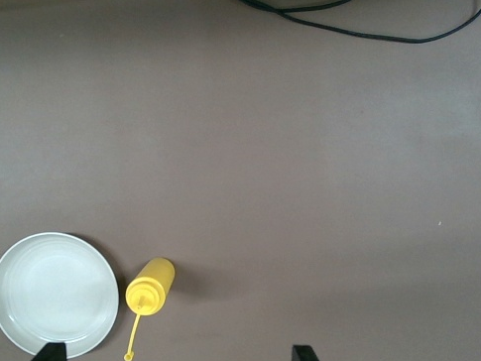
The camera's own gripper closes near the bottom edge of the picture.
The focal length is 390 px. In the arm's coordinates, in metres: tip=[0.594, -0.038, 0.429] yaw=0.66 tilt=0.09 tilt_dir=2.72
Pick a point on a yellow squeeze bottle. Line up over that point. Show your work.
Yellow squeeze bottle: pixel (147, 292)
Where the gripper would land: (209, 241)
Error right in the image ≈ -0.070 m
Error up in the image ≈ -0.042 m
Image right, in the arm's axes = (cos(yaw), sin(yaw)) = (cos(0.66), sin(0.66)) = (0.790, 0.613)
Image up, in the arm's axes = (-sin(yaw), cos(yaw)) = (-0.613, 0.790)
Move = error right * image right + error up * image up = -0.070 * (0.790, 0.613) + (-0.042) * (-0.613, 0.790) = (-0.030, -0.076) m
New position = tip + move = (0.594, -0.038) + (-0.030, -0.076) = (0.564, -0.114) m
Length of the move = sqrt((-0.030)^2 + (-0.076)^2) = 0.082 m
Lined up to begin with (within 0.02 m)? 0.082 >= 0.02, so no
